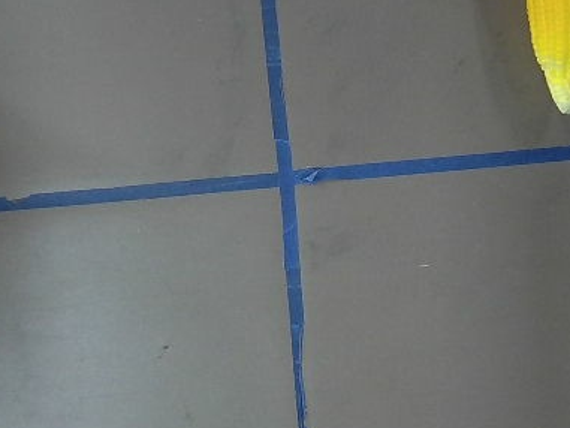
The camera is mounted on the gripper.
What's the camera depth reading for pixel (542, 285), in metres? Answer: 0.479 meters
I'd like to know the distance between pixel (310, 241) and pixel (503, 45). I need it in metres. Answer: 0.184 meters
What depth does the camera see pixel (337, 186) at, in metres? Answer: 0.474 meters
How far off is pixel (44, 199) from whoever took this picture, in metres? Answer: 0.476 meters
